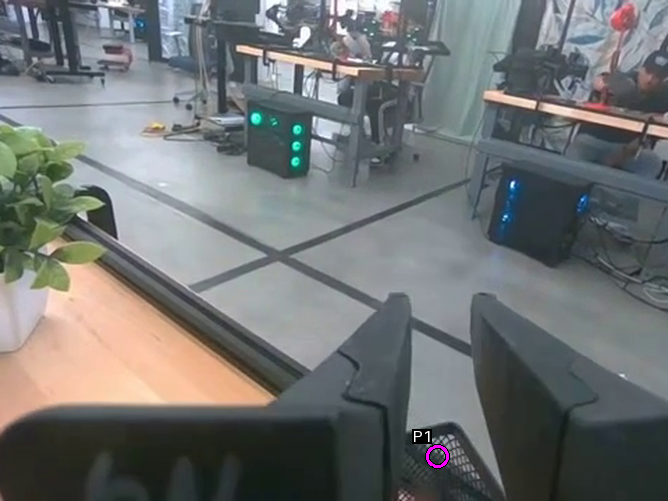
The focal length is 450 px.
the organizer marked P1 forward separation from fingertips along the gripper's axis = 3.8 centimetres
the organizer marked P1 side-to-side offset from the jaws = Right 0.7 centimetres
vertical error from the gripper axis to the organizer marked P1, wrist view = Down 8.1 centimetres
